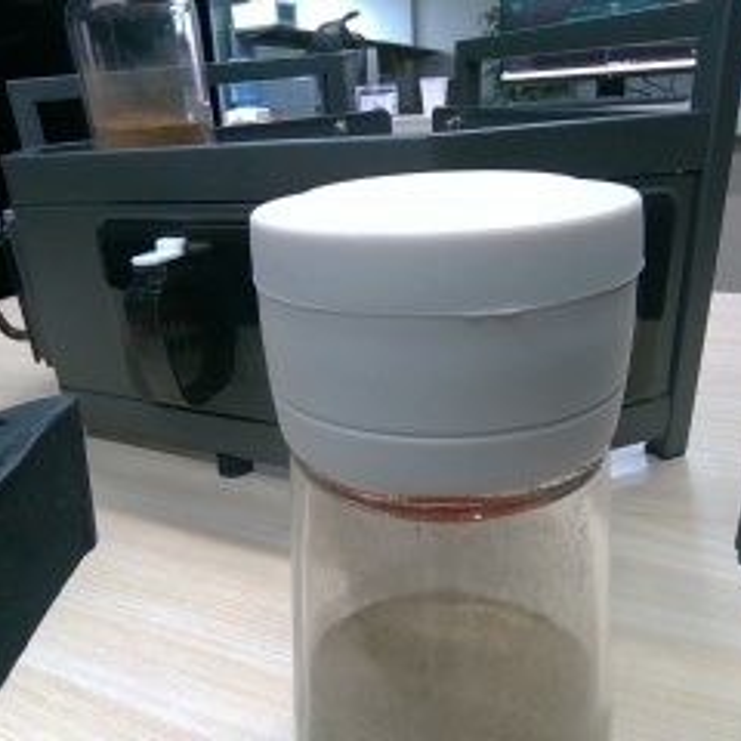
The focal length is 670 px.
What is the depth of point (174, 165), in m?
0.268
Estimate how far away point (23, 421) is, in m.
0.083
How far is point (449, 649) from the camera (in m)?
0.102
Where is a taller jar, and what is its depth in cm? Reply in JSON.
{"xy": [446, 279], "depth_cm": 8.3}
